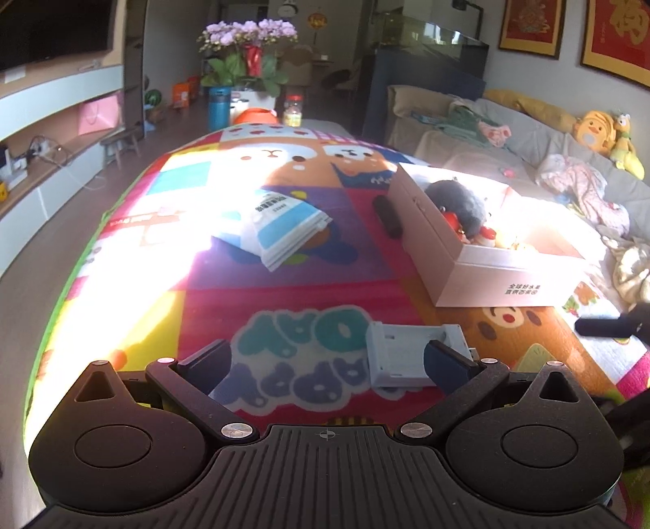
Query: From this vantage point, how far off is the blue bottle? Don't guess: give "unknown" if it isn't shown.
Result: I'd estimate 28.9 in.
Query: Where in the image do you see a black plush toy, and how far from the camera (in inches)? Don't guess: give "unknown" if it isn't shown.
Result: x=459, y=204, 13.0 in
